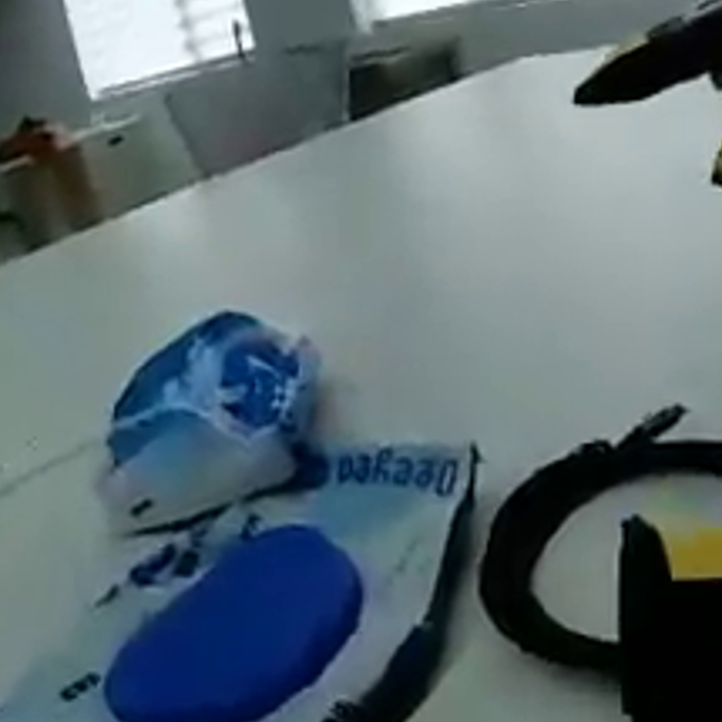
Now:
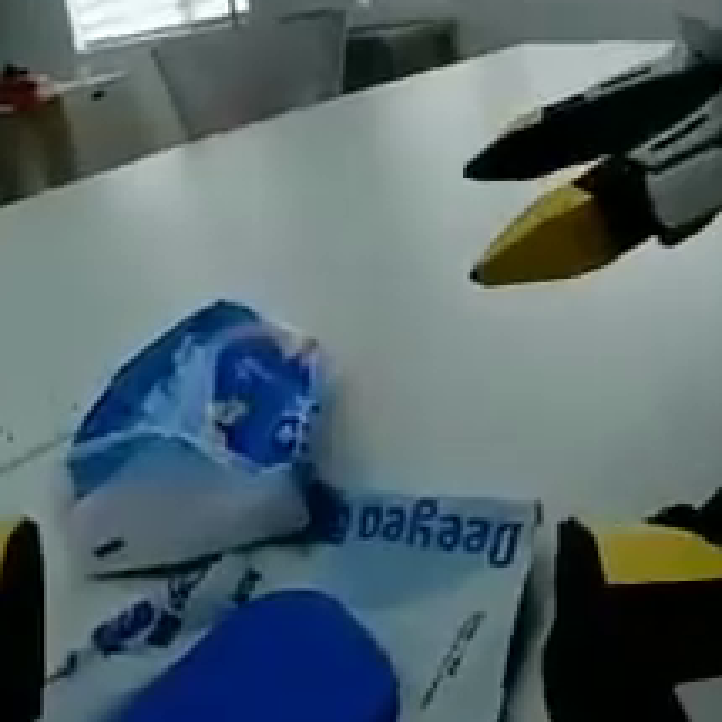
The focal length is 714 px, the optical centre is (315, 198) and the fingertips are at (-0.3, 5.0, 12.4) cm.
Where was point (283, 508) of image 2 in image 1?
[275, 464]
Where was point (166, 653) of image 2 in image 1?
[186, 580]
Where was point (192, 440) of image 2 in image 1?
[205, 415]
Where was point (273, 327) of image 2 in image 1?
[272, 330]
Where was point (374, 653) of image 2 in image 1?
[346, 564]
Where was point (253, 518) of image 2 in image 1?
[252, 474]
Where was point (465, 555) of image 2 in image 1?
[415, 488]
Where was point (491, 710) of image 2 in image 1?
[427, 594]
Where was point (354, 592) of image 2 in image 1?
[331, 523]
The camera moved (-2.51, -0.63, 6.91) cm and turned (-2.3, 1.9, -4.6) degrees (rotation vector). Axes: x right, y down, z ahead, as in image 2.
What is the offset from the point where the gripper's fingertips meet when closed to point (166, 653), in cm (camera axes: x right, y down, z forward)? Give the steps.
Same point in image 1: (186, 580)
Lens distortion: too large to triangulate
Estimated depth ≈ 19.1 cm
Right of the camera ≈ -4.8 cm
Down from the camera ≈ 14.6 cm
From the fingertips = (right, down, depth) - fingertips = (-4.8, 14.6, 19.1) - (-0.3, 5.0, 12.4) = (-4.5, 9.6, 6.7) cm
Between the fingers? no
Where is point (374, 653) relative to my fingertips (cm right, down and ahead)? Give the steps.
Same point in image 1: (346, 564)
Lens distortion: too large to triangulate
Estimated depth ≈ 17.6 cm
Right of the camera ≈ 1.7 cm
Down from the camera ≈ 13.2 cm
From the fingertips = (right, down, depth) - fingertips = (1.7, 13.2, 17.6) - (-0.3, 5.0, 12.4) = (2.0, 8.2, 5.2) cm
Between the fingers? no
